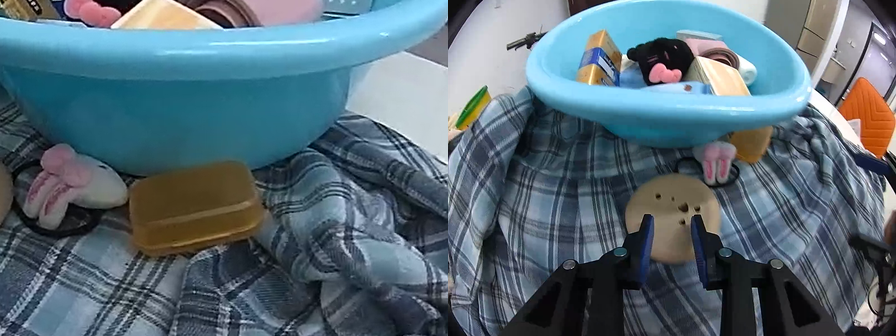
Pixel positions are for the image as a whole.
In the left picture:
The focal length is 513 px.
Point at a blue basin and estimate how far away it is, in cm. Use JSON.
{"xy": [180, 65], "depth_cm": 15.5}
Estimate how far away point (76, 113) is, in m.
0.220
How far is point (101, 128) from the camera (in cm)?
22.5
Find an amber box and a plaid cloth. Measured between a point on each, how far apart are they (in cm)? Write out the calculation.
Amber box: pixel (197, 206), depth ≈ 22.6 cm
Plaid cloth: pixel (155, 306), depth ≈ 21.5 cm
Gap in the image plane ≈ 4.7 cm
Depth gap = 22.6 − 21.5 = 1.1 cm
Straight-line distance = √(gap in the image plane² + depth gap²) = √(4.7² + 1.1²) = 4.8 cm
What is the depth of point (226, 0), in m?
0.230
